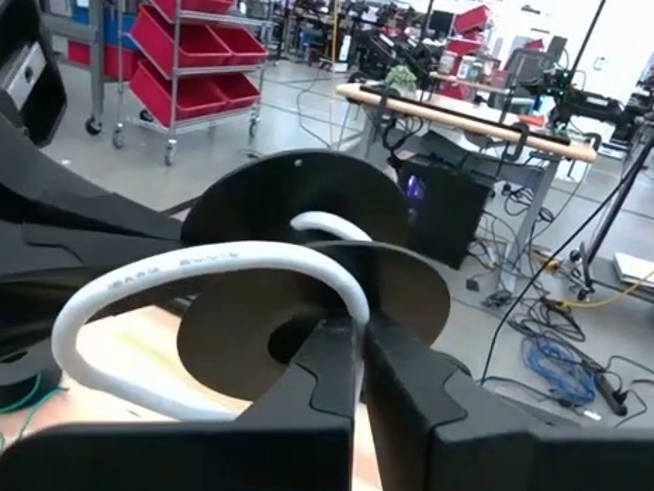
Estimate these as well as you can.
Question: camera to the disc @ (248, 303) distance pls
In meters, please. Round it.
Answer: Looks like 0.10 meters.

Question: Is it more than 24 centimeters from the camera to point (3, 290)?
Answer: No.

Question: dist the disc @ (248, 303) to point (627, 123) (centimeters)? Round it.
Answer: Close to 263 centimeters.

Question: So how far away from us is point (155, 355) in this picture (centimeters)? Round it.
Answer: The camera is 44 centimeters from point (155, 355).

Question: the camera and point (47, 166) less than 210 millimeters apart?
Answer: Yes.

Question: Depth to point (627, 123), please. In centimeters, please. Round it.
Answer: About 220 centimeters from the camera.

